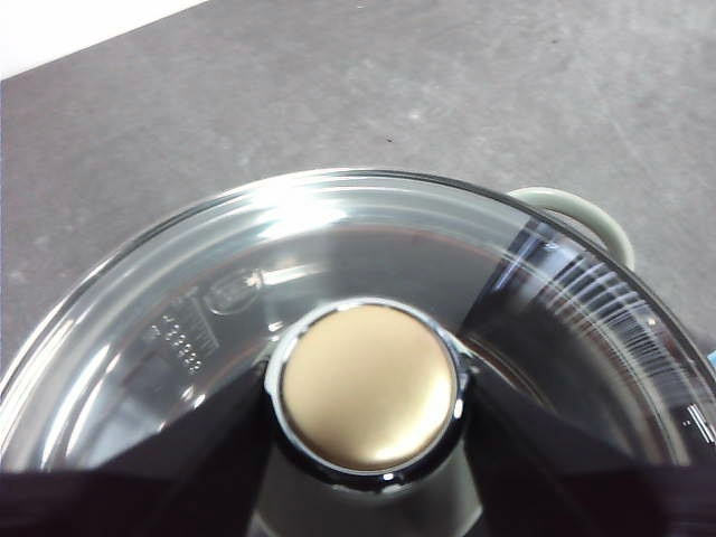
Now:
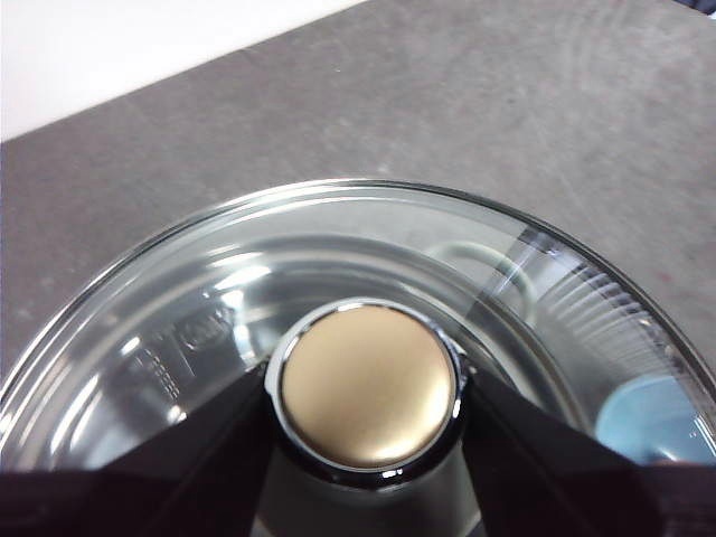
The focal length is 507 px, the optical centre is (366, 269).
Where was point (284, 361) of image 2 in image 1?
moved
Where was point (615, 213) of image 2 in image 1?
[678, 164]
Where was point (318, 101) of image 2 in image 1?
[338, 40]
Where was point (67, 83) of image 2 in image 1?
[59, 19]
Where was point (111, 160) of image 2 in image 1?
[110, 106]
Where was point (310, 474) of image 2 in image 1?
on the gripper
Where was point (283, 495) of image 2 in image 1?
moved
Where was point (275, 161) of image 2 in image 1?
[293, 107]
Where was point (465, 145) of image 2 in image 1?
[506, 90]
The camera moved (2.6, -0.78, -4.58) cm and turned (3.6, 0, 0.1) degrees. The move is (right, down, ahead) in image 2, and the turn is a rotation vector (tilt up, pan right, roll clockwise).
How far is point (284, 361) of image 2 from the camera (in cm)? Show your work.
Match in image 1: it moved, so can't triangulate
Depth by eye ≈ 10.5 cm
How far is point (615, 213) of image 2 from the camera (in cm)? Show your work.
Match in image 1: (678, 164)
Lens distortion: small
Corrected for the turn = (678, 164) rotated by (-3.6, 0, -0.1) degrees = (674, 196)
Shift in x = 674 - 615 = 59 px
Pixels from centre = 674 - 366 = 308 px
Depth = (focal length * move right - pixels from centre * move ahead) / shift = (507 * 2.6 - 308 * (-4.58)) / 59 = (1318.2 - (-1410.64)) / 59 = 2728.84 / 59 = 46.3 cm
